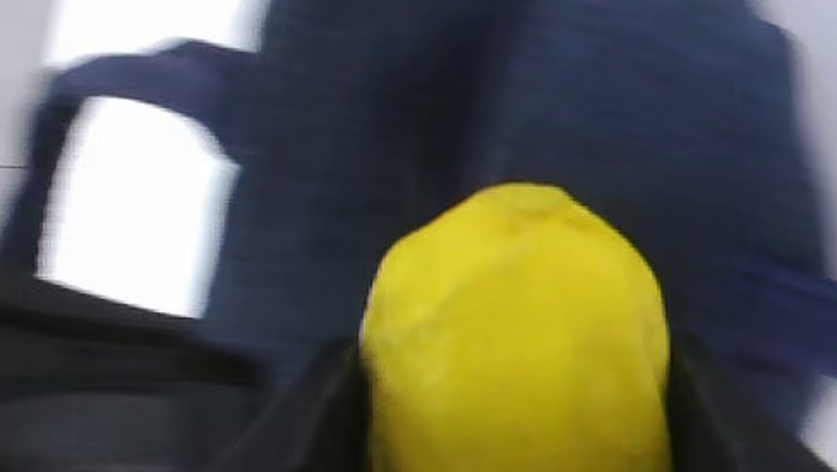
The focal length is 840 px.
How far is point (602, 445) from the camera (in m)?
0.099
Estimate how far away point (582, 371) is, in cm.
9.9
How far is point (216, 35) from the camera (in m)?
0.522
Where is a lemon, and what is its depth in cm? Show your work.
Pixel: (513, 424)
Opposite edges: (369, 423), (668, 423)
Size in pixels = 668 - 369 = 299 px
Actual size: about 3.6 cm
Depth = focal length * actual size / size in pixels = 840 * 3.6 / 299 = 10.1 cm
